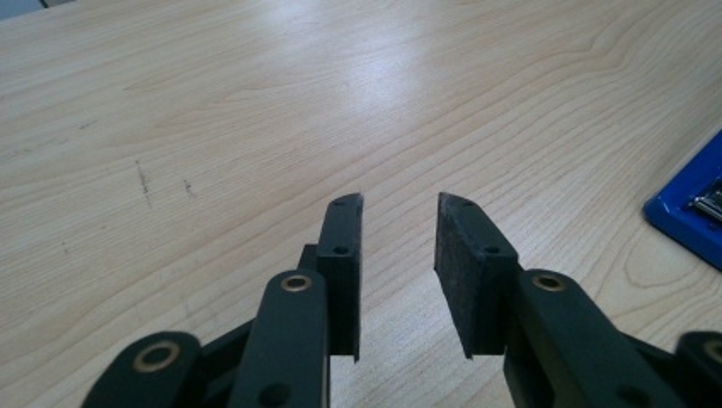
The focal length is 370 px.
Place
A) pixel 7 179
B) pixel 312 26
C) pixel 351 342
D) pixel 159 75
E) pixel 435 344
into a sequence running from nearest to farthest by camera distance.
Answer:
pixel 351 342, pixel 435 344, pixel 7 179, pixel 159 75, pixel 312 26

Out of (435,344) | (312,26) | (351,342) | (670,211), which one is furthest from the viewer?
(312,26)

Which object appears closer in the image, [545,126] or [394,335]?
[394,335]

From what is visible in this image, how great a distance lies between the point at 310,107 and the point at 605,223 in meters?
0.178

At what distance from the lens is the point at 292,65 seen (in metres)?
0.270

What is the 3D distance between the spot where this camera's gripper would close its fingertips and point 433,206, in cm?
8.0

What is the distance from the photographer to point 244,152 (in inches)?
8.55

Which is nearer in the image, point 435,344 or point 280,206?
point 435,344

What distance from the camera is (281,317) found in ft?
0.210

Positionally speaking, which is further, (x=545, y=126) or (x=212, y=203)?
(x=545, y=126)

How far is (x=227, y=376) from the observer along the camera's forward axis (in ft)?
0.213

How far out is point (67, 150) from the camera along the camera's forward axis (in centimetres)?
22.3

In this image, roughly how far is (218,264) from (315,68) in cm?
16.0

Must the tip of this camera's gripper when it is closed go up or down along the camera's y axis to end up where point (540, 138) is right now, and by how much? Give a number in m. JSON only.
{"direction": "up", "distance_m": 0.046}

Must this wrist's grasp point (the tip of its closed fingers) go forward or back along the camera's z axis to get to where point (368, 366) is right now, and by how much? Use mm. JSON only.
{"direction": "forward", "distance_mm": 29}

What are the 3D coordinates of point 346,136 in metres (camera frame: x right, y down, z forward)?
(-0.009, -0.040, 0.222)

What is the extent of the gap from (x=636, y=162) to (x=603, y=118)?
0.038m

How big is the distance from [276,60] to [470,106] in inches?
5.74

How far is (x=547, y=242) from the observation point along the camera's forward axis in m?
0.173

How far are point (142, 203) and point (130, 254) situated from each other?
3.1 centimetres

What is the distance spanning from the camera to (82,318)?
0.158m

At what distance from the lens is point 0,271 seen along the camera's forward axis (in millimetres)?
174

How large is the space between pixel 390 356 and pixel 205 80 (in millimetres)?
225

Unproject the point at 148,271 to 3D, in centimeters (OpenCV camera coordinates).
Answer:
(-9.9, 3.1, 17.1)

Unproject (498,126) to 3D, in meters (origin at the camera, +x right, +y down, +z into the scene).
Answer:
(0.082, -0.047, 0.223)

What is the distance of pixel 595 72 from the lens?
251 mm

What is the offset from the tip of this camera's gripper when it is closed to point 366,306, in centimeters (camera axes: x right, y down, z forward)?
(-0.7, 3.6, 4.4)
